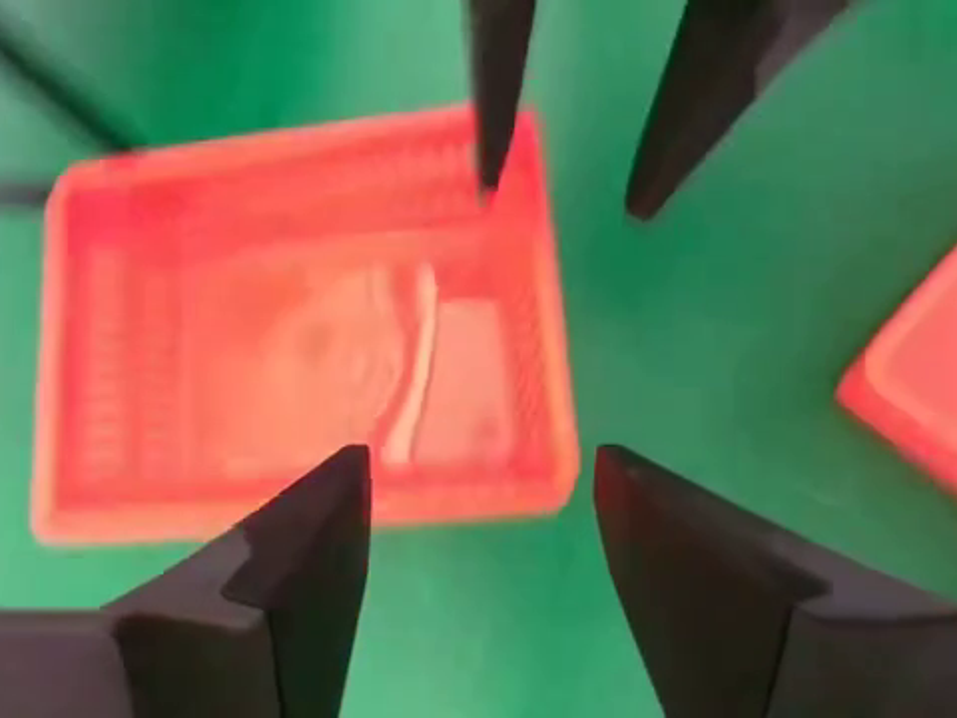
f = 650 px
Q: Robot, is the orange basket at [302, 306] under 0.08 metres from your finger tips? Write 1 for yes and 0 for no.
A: 0
